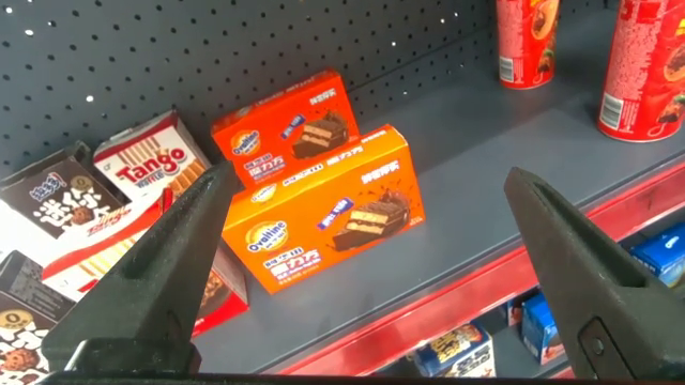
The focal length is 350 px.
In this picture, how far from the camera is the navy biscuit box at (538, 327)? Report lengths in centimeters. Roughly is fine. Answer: ~55 centimeters
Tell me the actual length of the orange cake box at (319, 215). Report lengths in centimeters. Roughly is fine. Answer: ~17 centimeters
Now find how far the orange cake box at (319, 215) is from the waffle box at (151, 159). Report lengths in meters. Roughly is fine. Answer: ~0.23 meters
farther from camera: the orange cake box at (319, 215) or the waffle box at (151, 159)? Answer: the waffle box
